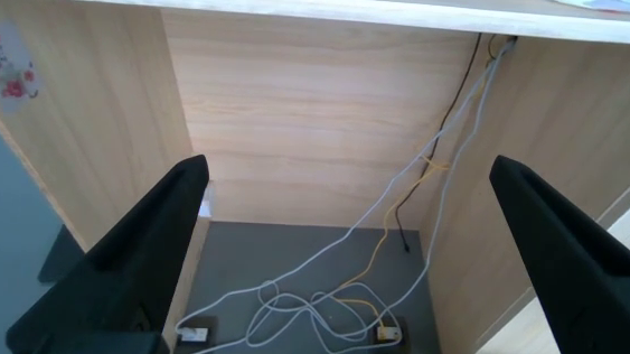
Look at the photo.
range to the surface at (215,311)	116.7 centimetres
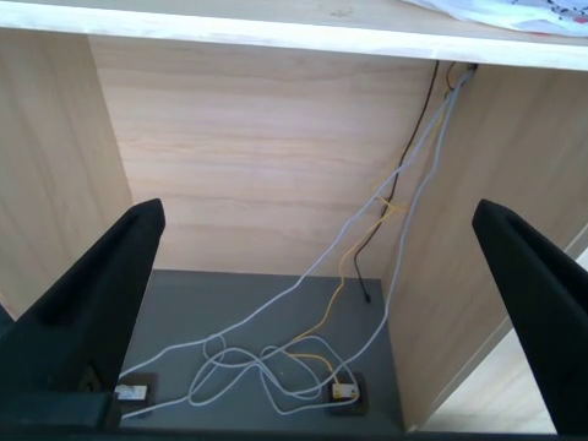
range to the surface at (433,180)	99.5 centimetres
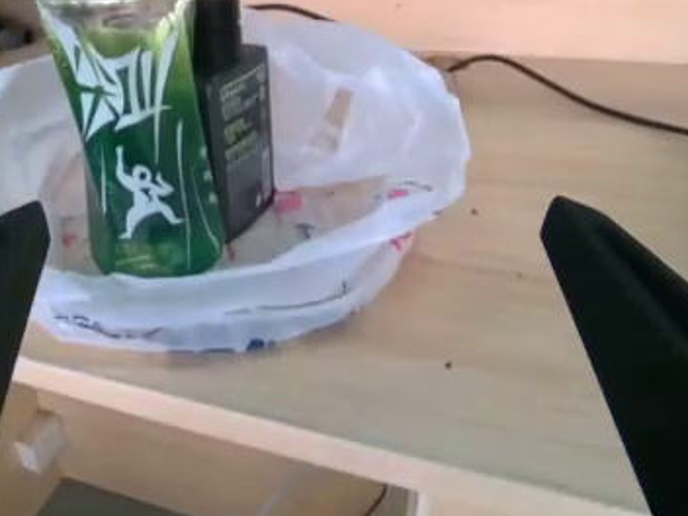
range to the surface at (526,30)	62.0 centimetres
